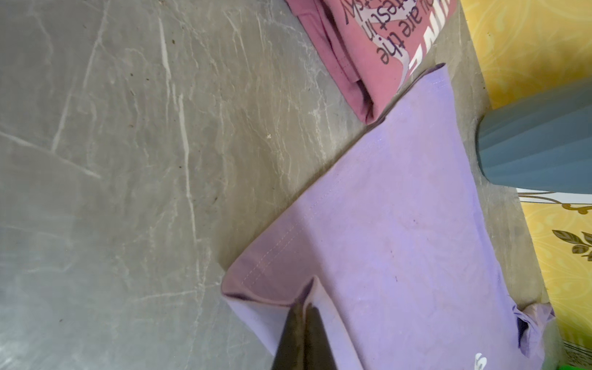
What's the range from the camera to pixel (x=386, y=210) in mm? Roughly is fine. 244 mm
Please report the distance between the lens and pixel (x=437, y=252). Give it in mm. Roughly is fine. 291 mm
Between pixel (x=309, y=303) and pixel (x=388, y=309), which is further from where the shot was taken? pixel (x=388, y=309)
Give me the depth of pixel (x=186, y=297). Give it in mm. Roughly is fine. 147 mm
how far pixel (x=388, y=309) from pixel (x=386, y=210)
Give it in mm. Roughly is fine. 91 mm
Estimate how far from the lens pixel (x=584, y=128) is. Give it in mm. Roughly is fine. 255 mm
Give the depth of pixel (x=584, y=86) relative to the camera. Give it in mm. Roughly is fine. 266 mm
